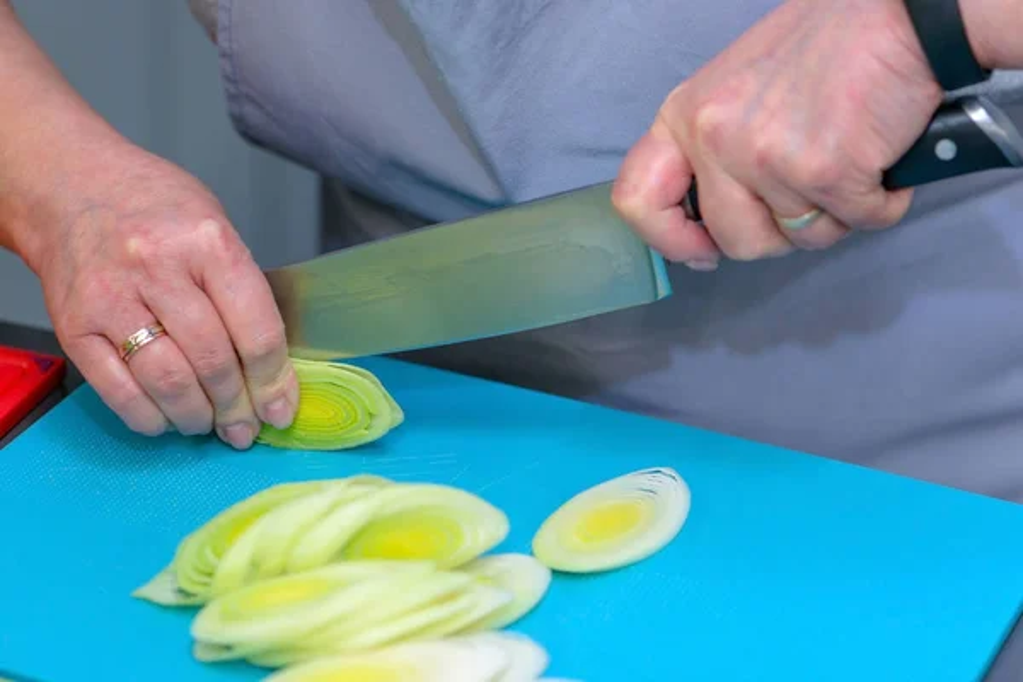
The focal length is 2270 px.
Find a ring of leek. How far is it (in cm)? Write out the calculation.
Position in the image: (614, 522)
Edge pixels: (536, 556), (689, 491)
Size in the image = √((689 − 536)² + (556 − 491)²) = 166 px
Actual size ≈ 6.5 cm
Depth = focal length × actual size / size in the image = 2270 × 6.5 / 166 = 88.9 cm
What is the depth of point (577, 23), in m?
0.917
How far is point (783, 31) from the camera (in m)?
0.839
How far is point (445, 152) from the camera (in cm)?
96.4
